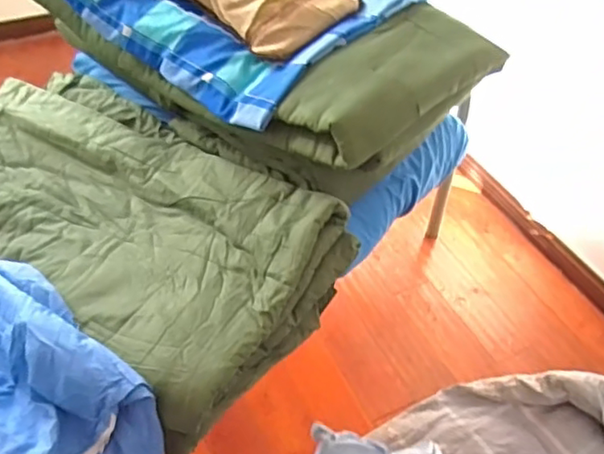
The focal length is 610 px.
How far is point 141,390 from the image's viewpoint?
0.887 m

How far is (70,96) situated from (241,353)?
0.870m

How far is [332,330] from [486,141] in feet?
2.886

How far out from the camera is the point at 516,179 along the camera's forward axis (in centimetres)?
205.7

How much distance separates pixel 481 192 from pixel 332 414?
96.3 centimetres

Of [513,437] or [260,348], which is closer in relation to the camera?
[260,348]

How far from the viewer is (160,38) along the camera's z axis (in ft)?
3.982

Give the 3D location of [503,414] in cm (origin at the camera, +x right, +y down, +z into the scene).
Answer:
(48.8, 45.4, 153.3)

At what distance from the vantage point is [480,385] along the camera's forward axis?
1.605 metres

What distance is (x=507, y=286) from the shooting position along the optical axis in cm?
195.4

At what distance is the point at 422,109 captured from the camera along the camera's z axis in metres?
1.047

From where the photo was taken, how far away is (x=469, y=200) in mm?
2118

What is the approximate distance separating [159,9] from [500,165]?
1307mm

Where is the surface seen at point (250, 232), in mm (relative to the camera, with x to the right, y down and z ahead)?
(-91, 9, 1075)

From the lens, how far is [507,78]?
2.080 meters

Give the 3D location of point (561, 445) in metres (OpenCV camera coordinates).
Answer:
(0.619, 0.521, 1.513)

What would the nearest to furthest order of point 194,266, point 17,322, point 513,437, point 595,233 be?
point 17,322 < point 194,266 < point 513,437 < point 595,233

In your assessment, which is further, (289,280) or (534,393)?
(534,393)

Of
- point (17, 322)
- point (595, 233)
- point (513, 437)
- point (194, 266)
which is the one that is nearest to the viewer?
point (17, 322)

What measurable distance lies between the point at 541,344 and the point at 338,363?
2.024 ft

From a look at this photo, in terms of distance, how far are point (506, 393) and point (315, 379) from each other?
0.482 meters

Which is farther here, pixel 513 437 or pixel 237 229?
pixel 513 437

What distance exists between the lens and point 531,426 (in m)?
1.533
